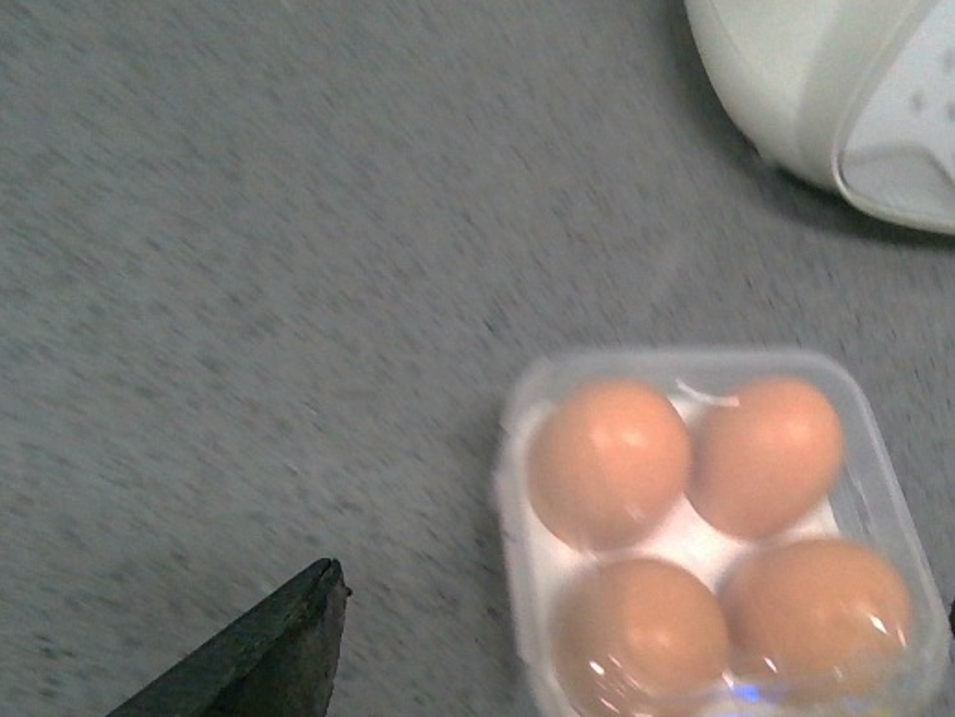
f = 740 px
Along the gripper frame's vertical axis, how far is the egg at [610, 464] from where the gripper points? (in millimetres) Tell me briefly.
It's 22 millimetres down.
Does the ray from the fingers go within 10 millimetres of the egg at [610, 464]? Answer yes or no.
No.
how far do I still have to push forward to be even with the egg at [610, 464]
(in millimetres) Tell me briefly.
It's 70 millimetres.
